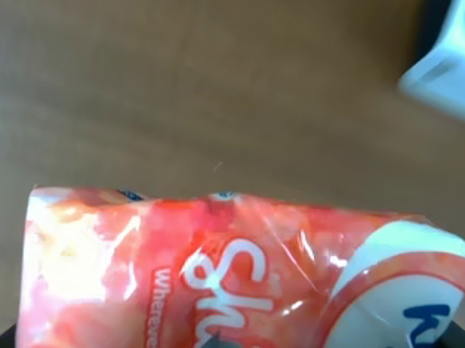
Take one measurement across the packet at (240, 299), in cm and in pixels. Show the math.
Actual size ≈ 6.5 cm
Opposite edges: (21, 299), (461, 299)
Size in pixels = 461 - 21 = 440 px
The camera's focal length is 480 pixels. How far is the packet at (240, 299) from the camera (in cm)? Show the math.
Distance = focal length * actual size / size in pixels = 480 * 6.5 / 440 = 7.1 cm
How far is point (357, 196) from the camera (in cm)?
34.1
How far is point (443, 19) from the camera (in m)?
0.338
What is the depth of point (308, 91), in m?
0.350
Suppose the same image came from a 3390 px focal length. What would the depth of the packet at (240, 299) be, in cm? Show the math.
Distance = focal length * actual size / size in pixels = 3390 * 6.5 / 440 = 50.1 cm
